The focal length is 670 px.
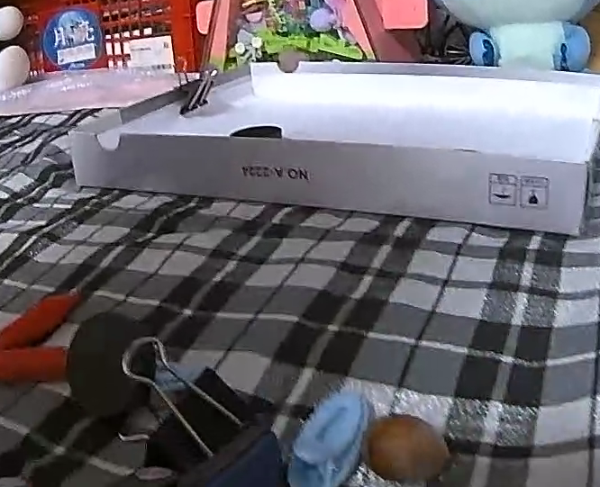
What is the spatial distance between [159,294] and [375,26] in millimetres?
344

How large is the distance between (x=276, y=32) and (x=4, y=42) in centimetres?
40.2

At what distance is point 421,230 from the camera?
0.291 metres

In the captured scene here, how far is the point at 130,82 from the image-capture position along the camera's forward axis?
2.237 ft

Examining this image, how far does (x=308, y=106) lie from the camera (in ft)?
1.636

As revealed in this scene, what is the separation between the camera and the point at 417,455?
0.162m

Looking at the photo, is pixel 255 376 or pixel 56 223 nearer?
pixel 255 376

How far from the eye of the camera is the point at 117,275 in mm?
286

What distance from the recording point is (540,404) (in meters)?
0.182

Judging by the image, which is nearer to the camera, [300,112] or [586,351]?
[586,351]

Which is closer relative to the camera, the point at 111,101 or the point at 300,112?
the point at 300,112

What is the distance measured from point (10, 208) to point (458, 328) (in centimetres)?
28.3

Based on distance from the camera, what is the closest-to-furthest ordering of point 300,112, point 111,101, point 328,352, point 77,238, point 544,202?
point 328,352 → point 544,202 → point 77,238 → point 300,112 → point 111,101

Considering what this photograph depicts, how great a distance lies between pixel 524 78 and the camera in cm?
46.1

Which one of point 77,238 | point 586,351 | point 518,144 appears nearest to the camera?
point 586,351

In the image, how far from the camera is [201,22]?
0.616m

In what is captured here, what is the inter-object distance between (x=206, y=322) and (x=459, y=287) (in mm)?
95

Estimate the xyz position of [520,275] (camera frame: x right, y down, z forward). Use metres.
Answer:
(0.085, 0.012, 0.250)

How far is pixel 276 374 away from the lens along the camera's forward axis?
8.25 inches

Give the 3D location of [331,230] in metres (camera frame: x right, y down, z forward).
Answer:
(0.014, -0.006, 0.299)

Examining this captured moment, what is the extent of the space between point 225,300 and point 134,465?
0.087 meters

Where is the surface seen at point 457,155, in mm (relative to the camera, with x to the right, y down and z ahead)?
(67, -39, 285)

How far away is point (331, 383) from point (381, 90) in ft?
1.148
